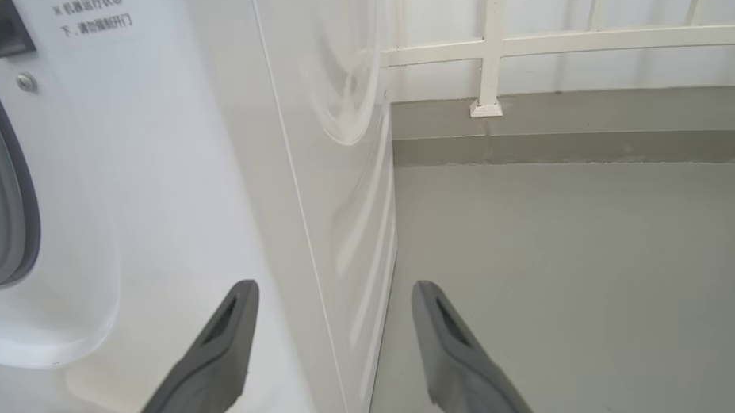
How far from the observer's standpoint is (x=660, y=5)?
821 mm

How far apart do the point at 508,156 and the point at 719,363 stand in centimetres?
51.7

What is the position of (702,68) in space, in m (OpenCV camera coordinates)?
(0.734, -0.303, 0.917)

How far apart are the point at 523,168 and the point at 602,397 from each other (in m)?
0.512

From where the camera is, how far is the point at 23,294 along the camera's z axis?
0.255 metres

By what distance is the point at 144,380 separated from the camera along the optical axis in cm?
25.9

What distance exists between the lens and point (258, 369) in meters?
0.220

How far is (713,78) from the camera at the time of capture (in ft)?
3.034

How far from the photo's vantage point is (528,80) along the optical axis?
3.219 ft

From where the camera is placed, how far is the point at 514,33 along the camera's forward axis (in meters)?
0.880

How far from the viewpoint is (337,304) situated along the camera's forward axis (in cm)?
28.6

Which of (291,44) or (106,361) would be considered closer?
(291,44)

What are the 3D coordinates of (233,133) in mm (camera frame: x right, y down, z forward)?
(-50, -27, 140)

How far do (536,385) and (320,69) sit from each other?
0.440 meters

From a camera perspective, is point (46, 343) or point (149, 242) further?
point (46, 343)

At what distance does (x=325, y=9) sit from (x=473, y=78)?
0.793 meters

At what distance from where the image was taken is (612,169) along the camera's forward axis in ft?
2.716

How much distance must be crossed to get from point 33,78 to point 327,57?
155mm

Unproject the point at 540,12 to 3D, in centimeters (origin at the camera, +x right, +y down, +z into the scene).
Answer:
(35.5, -40.1, 85.3)

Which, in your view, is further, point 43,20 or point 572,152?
point 572,152

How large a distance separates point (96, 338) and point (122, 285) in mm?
92

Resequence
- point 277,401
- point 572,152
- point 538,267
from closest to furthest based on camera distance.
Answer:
point 277,401, point 538,267, point 572,152

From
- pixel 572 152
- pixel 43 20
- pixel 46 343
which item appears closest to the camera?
pixel 43 20
